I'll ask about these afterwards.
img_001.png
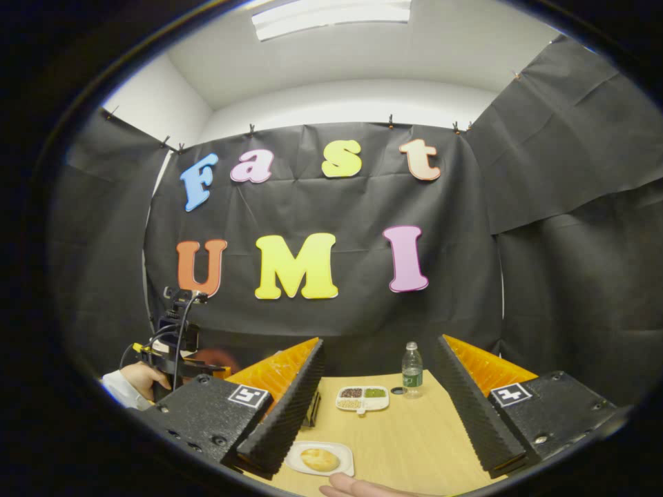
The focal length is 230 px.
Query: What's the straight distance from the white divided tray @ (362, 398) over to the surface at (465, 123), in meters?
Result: Going straight from the white divided tray @ (362, 398) to the surface at (465, 123) covers 1.729 metres.
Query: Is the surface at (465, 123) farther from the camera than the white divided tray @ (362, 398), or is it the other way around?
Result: Between the surface at (465, 123) and the white divided tray @ (362, 398), the object deeper in the scene is the surface at (465, 123).
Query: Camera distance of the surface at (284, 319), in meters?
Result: The distance from the camera to the surface at (284, 319) comes out to 0.867 metres.
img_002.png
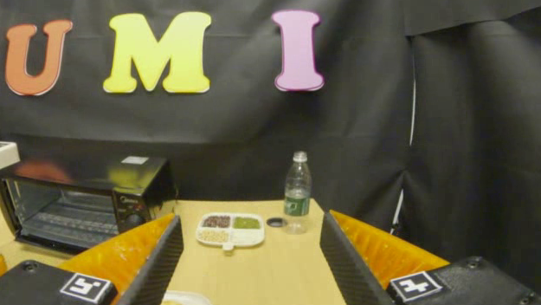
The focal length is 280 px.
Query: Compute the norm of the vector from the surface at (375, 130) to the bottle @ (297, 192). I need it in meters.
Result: The segment joining the surface at (375, 130) and the bottle @ (297, 192) has a length of 0.467 metres.
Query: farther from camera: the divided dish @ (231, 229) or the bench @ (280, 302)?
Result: Out of the divided dish @ (231, 229) and the bench @ (280, 302), the one further from the camera is the divided dish.
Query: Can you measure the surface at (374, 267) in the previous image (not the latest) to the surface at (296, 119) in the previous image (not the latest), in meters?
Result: The real-world distance between the surface at (374, 267) in the previous image (not the latest) and the surface at (296, 119) in the previous image (not the latest) is approximately 1.137 metres.
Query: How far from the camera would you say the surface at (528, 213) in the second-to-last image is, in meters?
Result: Seen from the camera, the surface at (528, 213) in the second-to-last image lies at a depth of 0.555 metres.
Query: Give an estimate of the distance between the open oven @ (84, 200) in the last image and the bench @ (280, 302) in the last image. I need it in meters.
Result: The estimated distance from the bench @ (280, 302) in the last image to the open oven @ (84, 200) in the last image is 0.551 metres.
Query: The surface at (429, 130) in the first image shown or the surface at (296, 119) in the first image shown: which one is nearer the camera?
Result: From the camera's viewpoint, the closer of the surface at (429, 130) in the first image shown and the surface at (296, 119) in the first image shown is the surface at (429, 130) in the first image shown.
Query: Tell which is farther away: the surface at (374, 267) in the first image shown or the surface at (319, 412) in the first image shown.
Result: Between the surface at (374, 267) in the first image shown and the surface at (319, 412) in the first image shown, the one lying at greater depth is the surface at (374, 267) in the first image shown.
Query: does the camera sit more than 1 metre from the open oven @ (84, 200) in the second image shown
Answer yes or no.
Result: No
